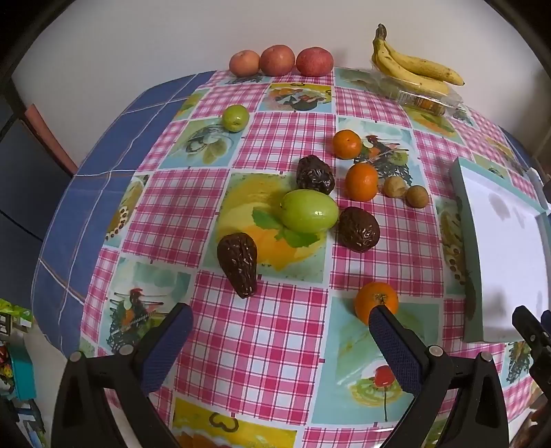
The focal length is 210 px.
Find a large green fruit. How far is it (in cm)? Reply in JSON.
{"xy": [309, 210], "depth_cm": 17.4}
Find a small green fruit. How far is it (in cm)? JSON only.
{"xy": [235, 118], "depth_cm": 24.7}
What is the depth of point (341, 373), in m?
0.146
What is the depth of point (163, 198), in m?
0.238
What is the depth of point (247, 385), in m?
0.147
